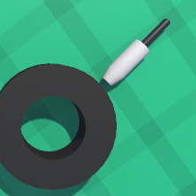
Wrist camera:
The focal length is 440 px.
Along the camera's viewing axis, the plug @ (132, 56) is 23cm out.
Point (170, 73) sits 24cm from the camera.
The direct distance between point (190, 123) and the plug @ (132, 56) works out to 5cm.
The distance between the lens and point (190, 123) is 25cm.
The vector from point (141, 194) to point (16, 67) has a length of 10cm.
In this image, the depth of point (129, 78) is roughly 24cm.
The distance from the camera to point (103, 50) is 23cm.
